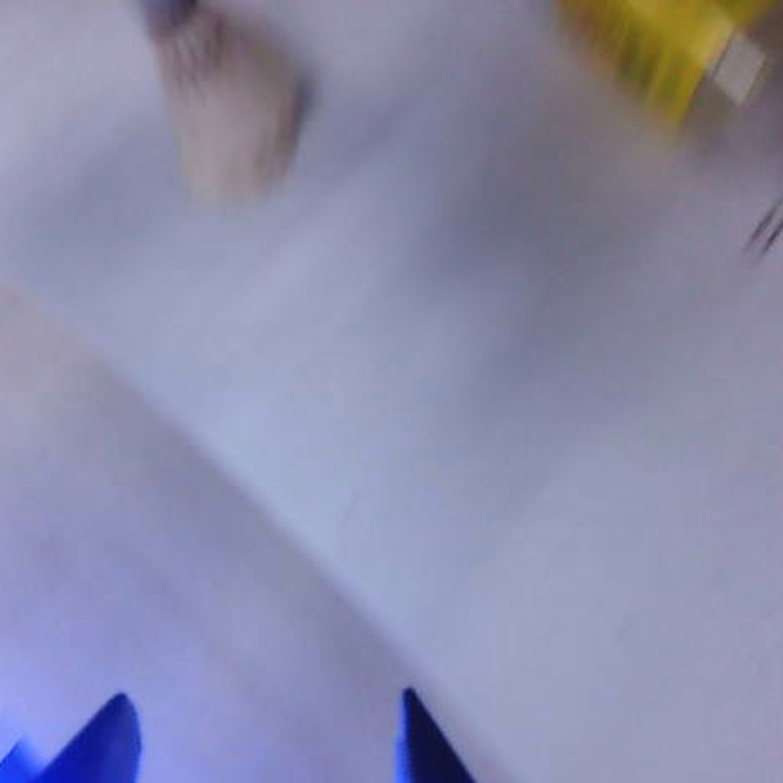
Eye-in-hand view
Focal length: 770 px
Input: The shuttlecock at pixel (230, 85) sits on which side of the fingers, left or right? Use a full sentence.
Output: In this image, the shuttlecock at pixel (230, 85) sits on the gripper's left.
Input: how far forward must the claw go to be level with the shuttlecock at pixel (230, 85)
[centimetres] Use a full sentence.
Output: The along-axis distance from the fingertips to the shuttlecock at pixel (230, 85) works out to 27.9 centimetres.
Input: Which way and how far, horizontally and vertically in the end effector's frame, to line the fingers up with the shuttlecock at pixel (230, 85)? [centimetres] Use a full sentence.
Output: To center the shuttlecock at pixel (230, 85) on the tool axis, the gripper moves 4.4 centimetres to the left and 2.7 centimetres up.
